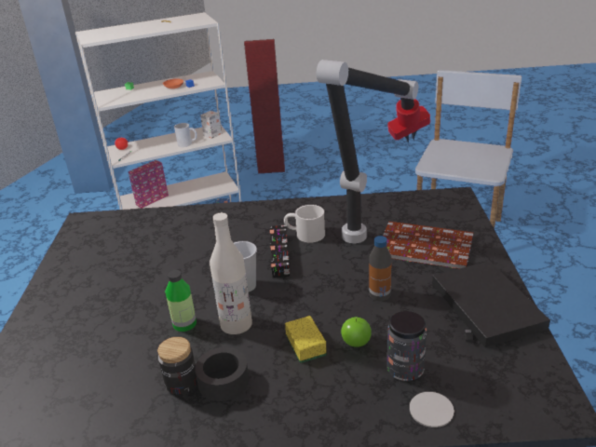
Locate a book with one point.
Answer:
[428, 244]

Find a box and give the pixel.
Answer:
[279, 251]

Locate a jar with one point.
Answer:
(177, 365)

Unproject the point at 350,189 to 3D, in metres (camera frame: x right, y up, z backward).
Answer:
(0.142, 0.091, -1.641)

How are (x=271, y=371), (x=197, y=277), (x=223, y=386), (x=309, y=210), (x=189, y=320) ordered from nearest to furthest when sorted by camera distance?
(x=223, y=386) < (x=271, y=371) < (x=189, y=320) < (x=197, y=277) < (x=309, y=210)

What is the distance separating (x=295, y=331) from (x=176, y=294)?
285 mm

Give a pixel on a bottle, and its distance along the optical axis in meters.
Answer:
[380,270], 1.451 meters

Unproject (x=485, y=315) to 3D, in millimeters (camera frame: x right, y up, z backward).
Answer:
(428, -209, -1390)

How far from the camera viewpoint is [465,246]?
65.04 inches

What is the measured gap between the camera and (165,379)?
126.7 cm

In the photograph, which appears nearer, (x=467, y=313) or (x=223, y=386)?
(x=223, y=386)

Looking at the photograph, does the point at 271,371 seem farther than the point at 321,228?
No

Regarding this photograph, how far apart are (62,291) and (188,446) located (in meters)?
0.657

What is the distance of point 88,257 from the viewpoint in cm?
174.3

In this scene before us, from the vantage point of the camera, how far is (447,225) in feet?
5.802

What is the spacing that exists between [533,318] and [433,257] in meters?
0.322

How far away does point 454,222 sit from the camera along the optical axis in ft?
5.849

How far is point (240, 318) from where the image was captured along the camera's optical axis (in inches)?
55.53

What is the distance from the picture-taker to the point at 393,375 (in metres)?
1.279

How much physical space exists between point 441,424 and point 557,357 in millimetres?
326

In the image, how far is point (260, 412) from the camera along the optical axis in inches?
48.43
